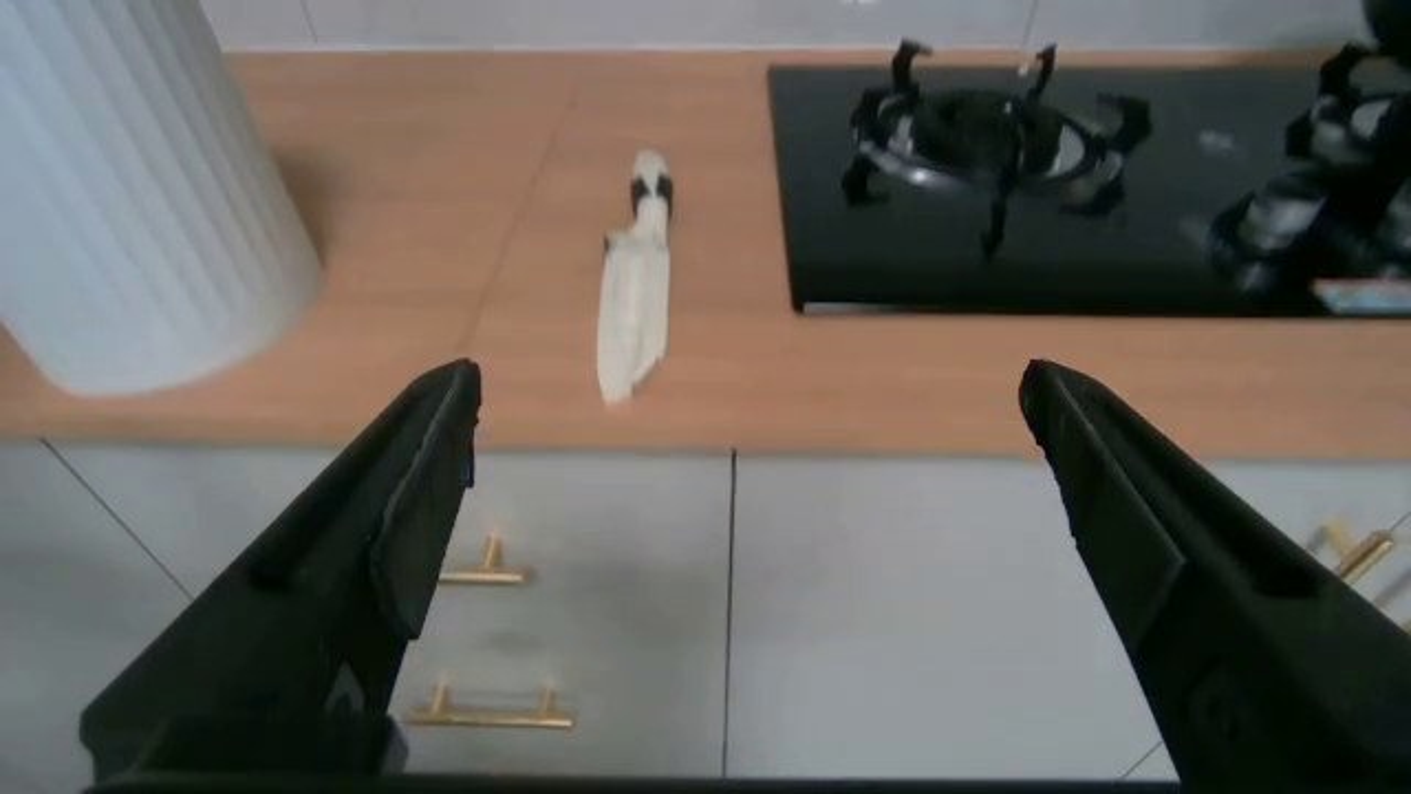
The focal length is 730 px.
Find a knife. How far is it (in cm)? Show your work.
Pixel: (633, 307)
Edges: (602, 276), (671, 279)
Apparent size = sqrt((671 - 602)^2 + (279 - 276)^2) = 69 px
Real size: about 4.2 cm
Distance from the camera = focal length * real size / apparent size = 730 * 4.2 / 69 = 44.4 cm
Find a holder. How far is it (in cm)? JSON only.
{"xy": [133, 199], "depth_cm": 33.5}
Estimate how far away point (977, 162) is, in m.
0.551
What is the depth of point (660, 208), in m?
0.492
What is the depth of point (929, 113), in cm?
59.2
